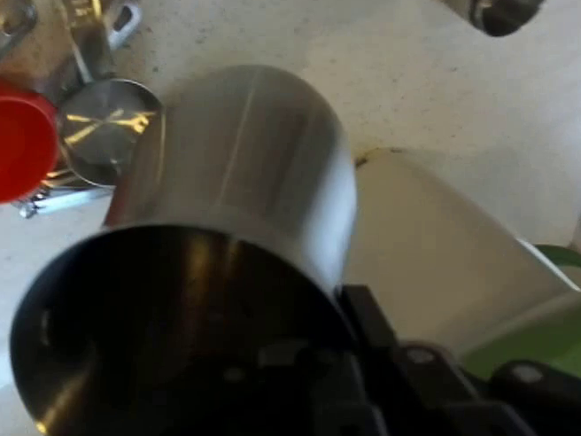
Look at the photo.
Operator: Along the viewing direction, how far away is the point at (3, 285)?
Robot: about 0.436 metres
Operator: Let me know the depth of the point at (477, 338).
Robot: about 0.391 metres
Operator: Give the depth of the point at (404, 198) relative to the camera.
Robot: about 0.484 metres
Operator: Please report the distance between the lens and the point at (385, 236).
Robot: about 0.467 metres
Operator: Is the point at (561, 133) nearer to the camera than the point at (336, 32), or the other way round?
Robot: the point at (336, 32)
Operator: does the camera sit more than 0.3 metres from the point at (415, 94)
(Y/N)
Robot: Y
